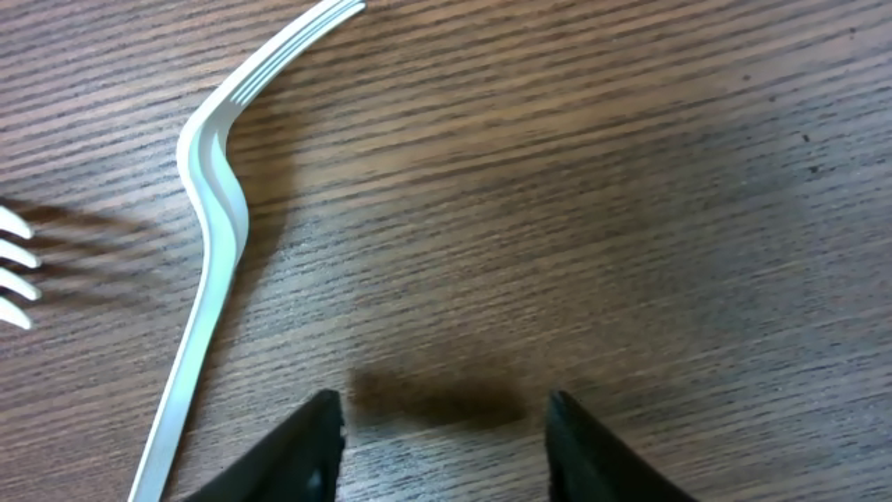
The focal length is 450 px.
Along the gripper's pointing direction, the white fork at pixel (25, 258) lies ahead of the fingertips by 2.0 centimetres.
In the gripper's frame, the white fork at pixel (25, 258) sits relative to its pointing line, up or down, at 2.6 centimetres up.
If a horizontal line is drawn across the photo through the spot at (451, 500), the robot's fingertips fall above it.
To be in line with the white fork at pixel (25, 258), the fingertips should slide 9.5 centimetres to the left.
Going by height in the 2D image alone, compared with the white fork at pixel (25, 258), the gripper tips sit lower.
